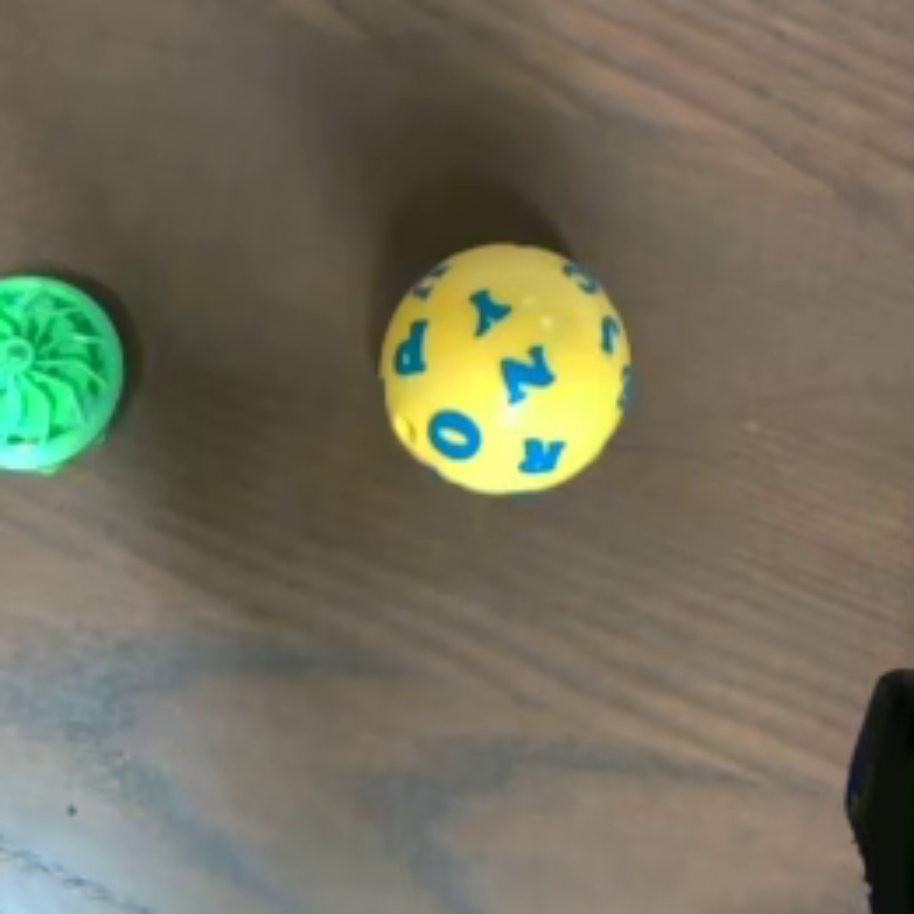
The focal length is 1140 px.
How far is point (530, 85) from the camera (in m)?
0.366
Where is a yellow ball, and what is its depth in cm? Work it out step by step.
Location: (509, 344)
Edge pixels: (504, 246), (504, 492)
Span in the image = 492 - 246 = 246 px
Physical span ≈ 6.2 cm
Distance = focal length · physical span / span in the image = 1140 · 6.2 / 246 = 28.7 cm
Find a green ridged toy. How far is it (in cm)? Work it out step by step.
Location: (26, 348)
Edge pixels: (24, 278), (24, 471)
Span in the image = 471 - 278 = 193 px
Physical span ≈ 5.1 cm
Distance = focal length · physical span / span in the image = 1140 · 5.1 / 193 = 30.1 cm
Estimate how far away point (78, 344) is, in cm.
30.2
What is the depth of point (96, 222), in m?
0.338
